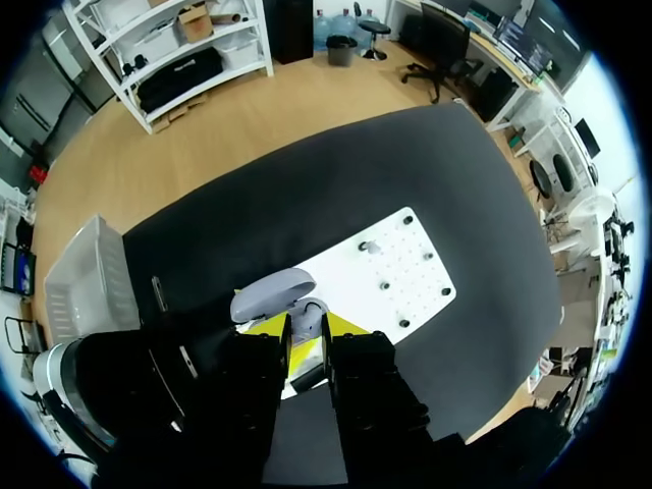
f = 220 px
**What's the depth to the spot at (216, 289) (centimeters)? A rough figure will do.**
Depth: 27 cm.

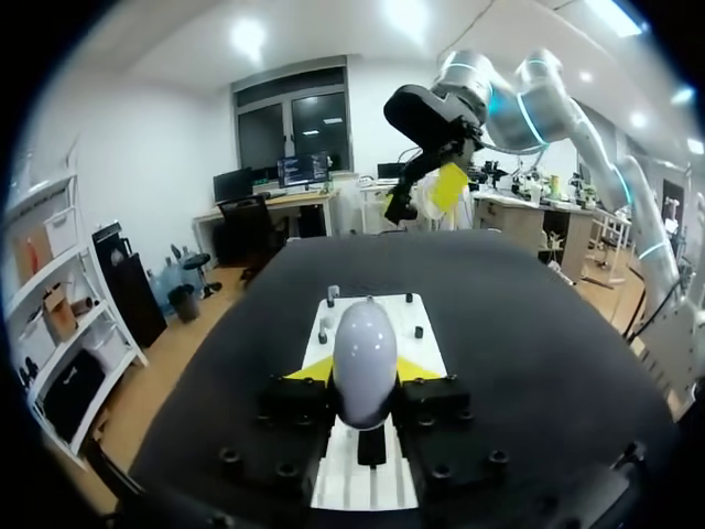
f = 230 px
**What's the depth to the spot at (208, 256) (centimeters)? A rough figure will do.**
Depth: 189 cm.

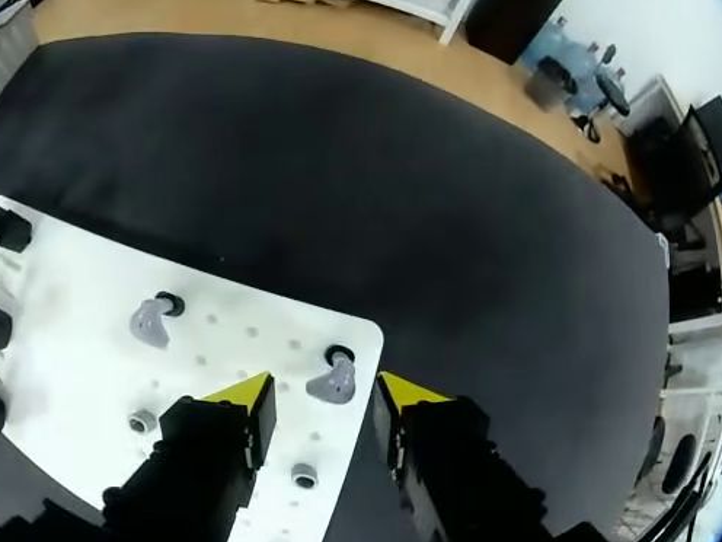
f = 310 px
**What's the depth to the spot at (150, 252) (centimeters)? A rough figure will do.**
Depth: 13 cm.

